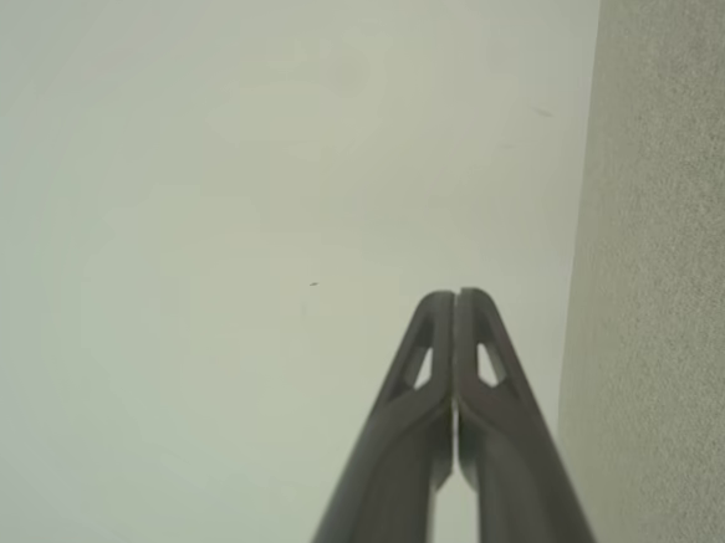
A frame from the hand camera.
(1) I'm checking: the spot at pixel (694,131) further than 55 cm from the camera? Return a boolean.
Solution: false
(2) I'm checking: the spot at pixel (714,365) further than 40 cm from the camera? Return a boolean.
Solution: false
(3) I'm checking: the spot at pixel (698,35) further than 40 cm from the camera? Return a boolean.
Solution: false
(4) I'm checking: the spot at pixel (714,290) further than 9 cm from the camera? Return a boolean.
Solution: true
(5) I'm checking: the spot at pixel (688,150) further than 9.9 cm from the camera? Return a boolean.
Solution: true
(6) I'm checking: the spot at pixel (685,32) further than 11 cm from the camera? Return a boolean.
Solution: true
